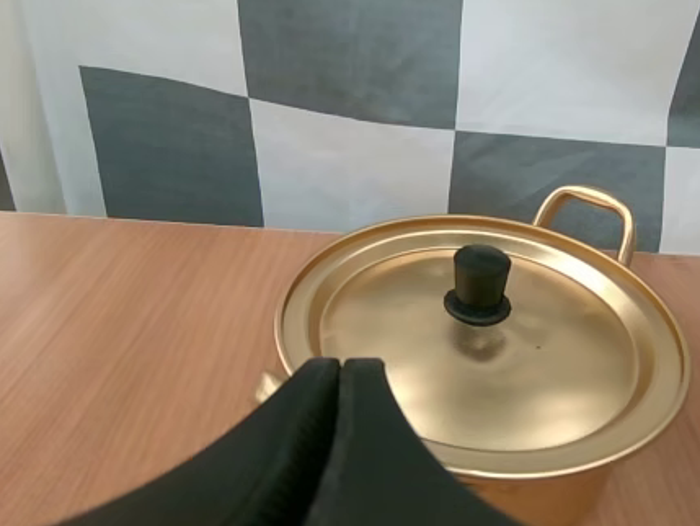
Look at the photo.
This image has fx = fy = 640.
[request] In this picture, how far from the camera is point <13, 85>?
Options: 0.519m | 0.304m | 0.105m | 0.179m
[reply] 0.519m
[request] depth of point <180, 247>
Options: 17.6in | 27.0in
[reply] 17.6in
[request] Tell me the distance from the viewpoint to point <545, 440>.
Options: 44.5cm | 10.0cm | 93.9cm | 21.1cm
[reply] 21.1cm
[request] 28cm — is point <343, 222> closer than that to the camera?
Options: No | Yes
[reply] No
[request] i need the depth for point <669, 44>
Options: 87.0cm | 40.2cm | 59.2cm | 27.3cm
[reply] 40.2cm
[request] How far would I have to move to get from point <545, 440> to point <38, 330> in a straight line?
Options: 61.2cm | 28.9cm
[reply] 28.9cm
